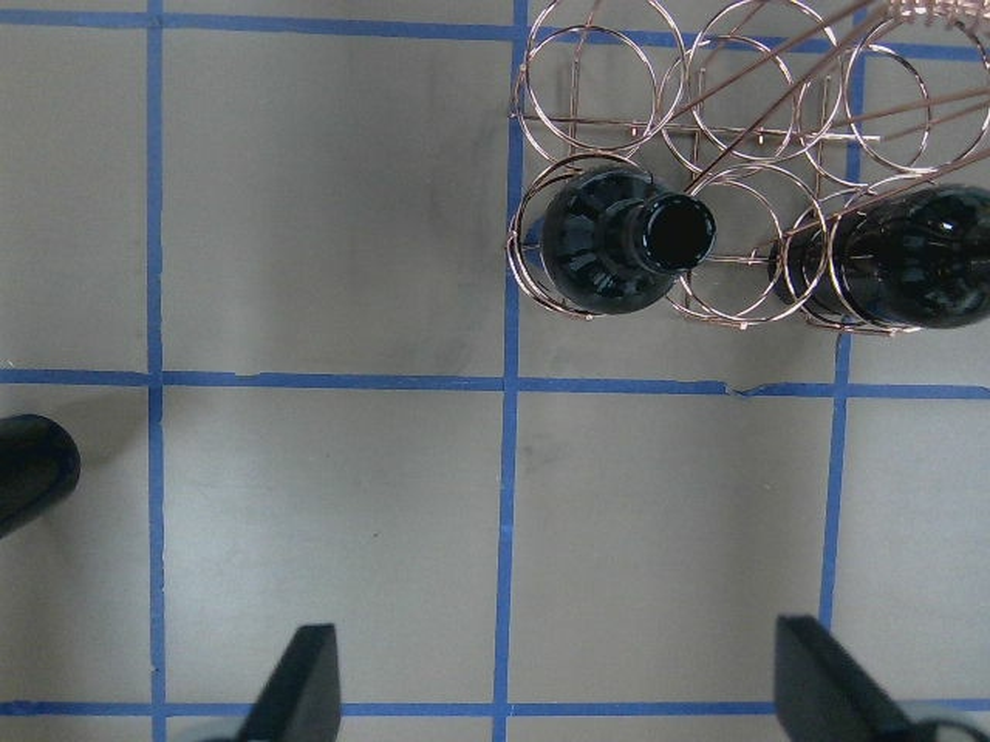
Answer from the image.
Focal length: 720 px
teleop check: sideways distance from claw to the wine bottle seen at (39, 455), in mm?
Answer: left by 303 mm
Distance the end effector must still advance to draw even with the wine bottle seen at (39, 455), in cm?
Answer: 29.1 cm
